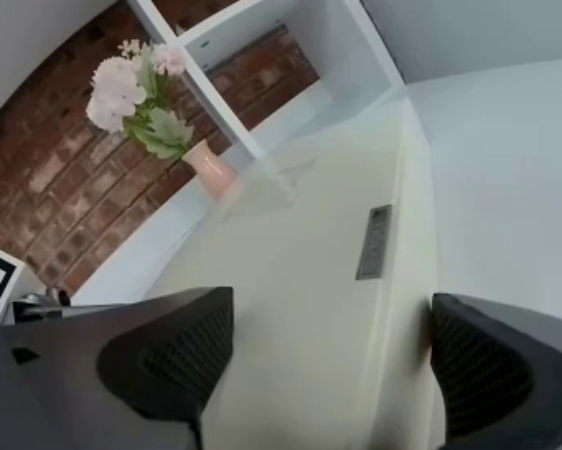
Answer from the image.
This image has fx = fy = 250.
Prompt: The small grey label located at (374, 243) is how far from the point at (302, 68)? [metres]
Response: 0.661

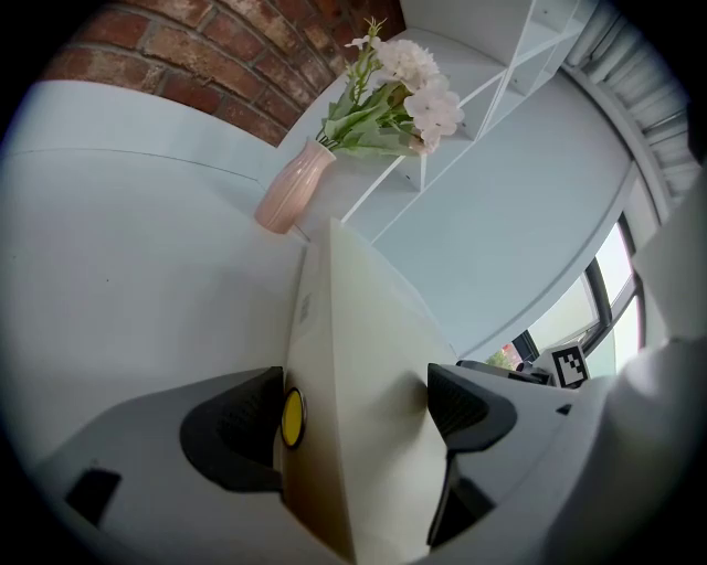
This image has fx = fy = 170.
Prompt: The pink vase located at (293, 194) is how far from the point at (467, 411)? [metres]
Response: 0.254

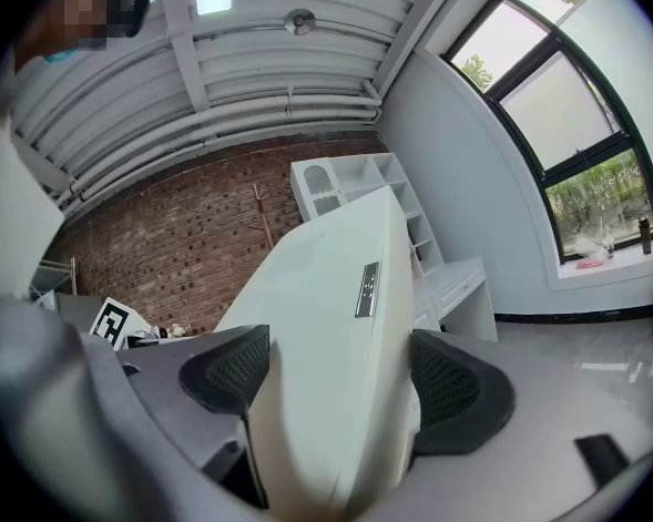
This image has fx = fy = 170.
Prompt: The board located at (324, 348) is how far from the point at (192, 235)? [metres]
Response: 1.625

